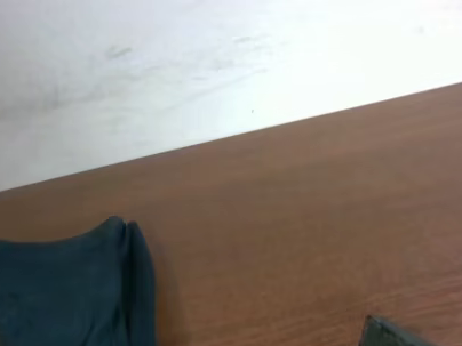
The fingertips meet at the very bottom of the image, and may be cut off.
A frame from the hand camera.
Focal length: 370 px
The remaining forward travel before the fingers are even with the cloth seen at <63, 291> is 0.194 metres.
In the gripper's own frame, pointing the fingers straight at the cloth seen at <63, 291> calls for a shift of 0.107 metres to the left and 0.143 metres down.
